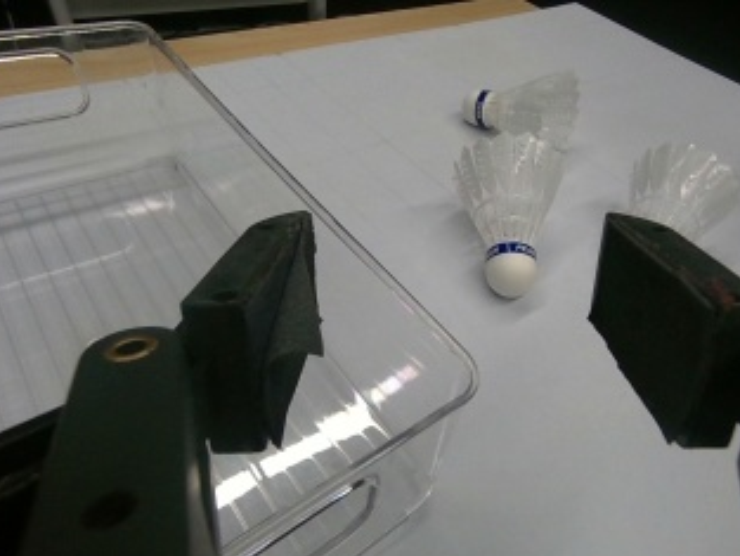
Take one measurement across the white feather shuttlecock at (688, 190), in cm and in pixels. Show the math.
True span: about 5.8 cm
Edges: (634, 167), (732, 210)
Span in the image = sqrt((732 - 634)^2 + (210 - 167)^2) = 107 px
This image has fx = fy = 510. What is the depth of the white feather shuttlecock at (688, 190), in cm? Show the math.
Distance = focal length * true span / span in the image = 510 * 5.8 / 107 = 27.6 cm
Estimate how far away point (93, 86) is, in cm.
26.1
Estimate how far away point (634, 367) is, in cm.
9.4
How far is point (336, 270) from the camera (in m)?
0.18
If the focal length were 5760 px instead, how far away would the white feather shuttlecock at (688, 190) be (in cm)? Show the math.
Distance = focal length * true span / span in the image = 5760 * 5.8 / 107 = 312.2 cm
